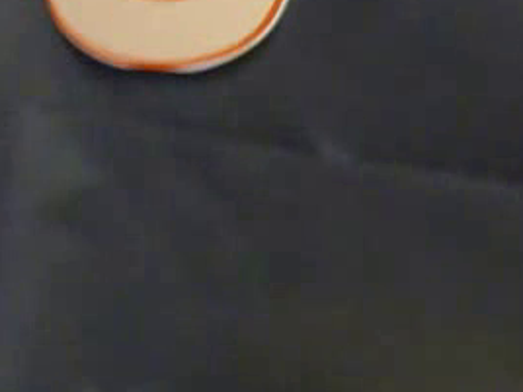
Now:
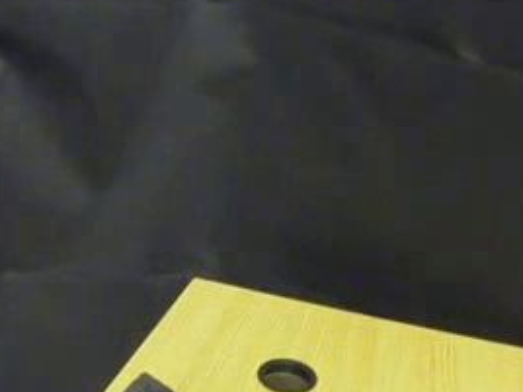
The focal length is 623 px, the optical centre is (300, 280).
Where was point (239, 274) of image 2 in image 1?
out of view
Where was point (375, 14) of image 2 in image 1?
[220, 116]
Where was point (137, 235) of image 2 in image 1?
[9, 383]
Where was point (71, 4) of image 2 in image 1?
out of view
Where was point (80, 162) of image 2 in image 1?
out of view
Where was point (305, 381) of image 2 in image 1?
out of view
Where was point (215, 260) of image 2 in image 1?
out of view
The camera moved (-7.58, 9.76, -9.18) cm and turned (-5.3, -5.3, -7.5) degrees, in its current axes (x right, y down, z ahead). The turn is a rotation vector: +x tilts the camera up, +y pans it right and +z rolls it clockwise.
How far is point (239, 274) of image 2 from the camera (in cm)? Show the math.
Match in image 1: out of view, so can't triangulate
Estimated depth ≈ 78.6 cm
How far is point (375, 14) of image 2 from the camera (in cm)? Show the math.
Match in image 1: (220, 116)
Lens distortion: too large to triangulate
Estimated depth ≈ 56.9 cm
